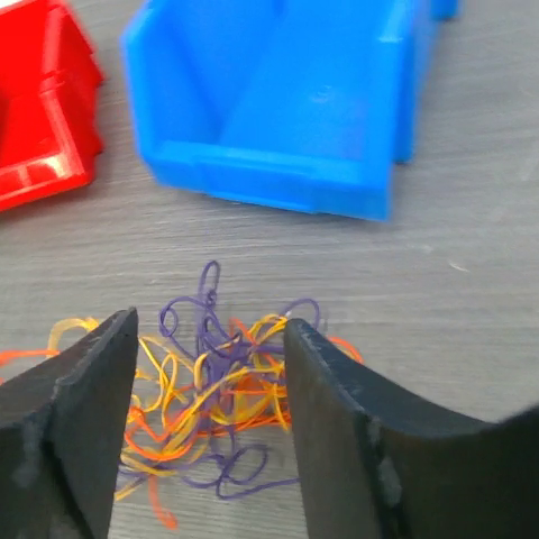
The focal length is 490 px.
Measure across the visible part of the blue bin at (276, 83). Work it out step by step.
True span ≈ 16.0 cm
Opposite edges: (133, 110), (414, 110)
Span in the image = 414 − 133 = 281 px
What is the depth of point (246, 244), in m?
0.312
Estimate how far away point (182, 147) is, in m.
0.292
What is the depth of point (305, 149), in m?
0.332
